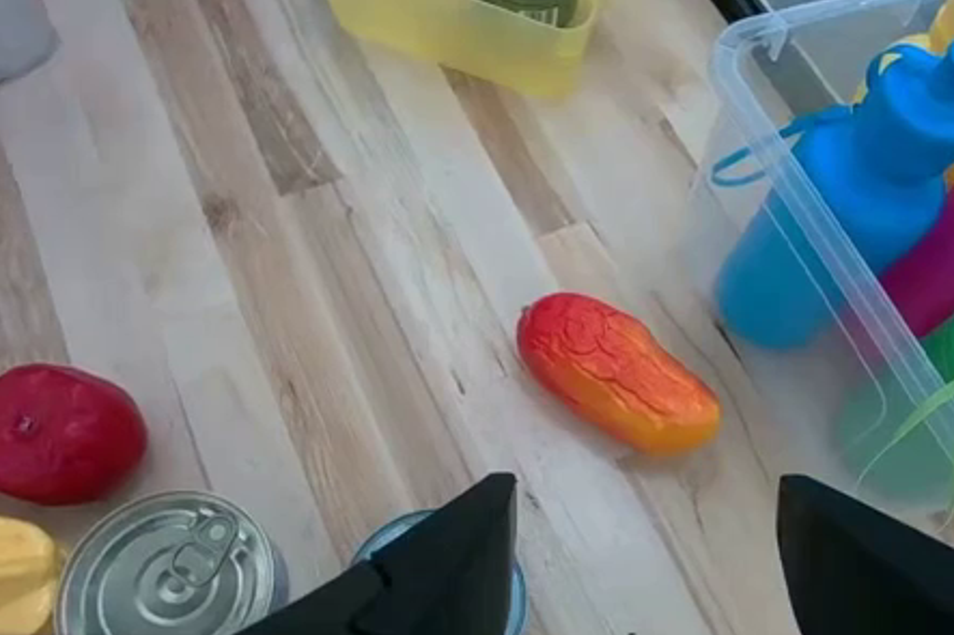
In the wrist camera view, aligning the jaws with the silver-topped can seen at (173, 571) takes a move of 19.0 cm to the left and 12.8 cm down.
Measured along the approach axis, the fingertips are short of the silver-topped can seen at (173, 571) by 15.9 cm.
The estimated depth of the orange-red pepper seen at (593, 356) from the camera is 36.0 cm.
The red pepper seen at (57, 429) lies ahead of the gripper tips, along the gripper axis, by 18.2 cm.
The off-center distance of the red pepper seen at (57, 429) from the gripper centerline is 24.2 cm to the left.
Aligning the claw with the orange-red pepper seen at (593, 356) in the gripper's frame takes 0.7 cm to the left and 5.8 cm down.
